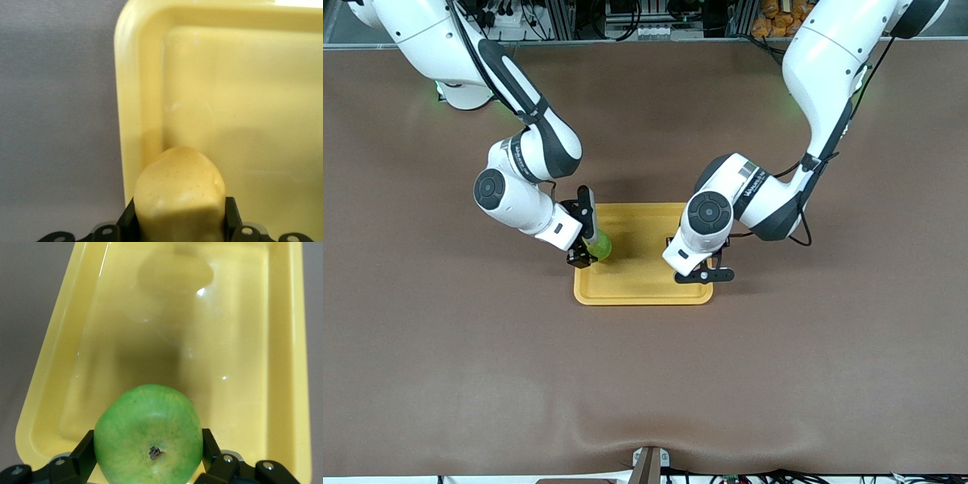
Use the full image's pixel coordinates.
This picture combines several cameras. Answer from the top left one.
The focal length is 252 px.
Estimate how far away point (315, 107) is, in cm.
17.5
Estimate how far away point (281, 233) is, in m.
0.21
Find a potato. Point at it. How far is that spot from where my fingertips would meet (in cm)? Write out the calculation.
Where the fingertips would meet: pixel (183, 220), depth ≈ 16.4 cm
Potato: pixel (178, 204), depth ≈ 11.9 cm
Forward = object depth - fingertip depth = 11.9 - 16.4 = -4.5 cm
Right of the fingertips ≈ 0.0 cm
Down from the fingertips ≈ -2.5 cm
Straight-line distance = √(forward² + right² + down²) = √((-4.5)² + 0.0² + (-2.5)²) = 5.1 cm
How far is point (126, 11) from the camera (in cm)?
14.8
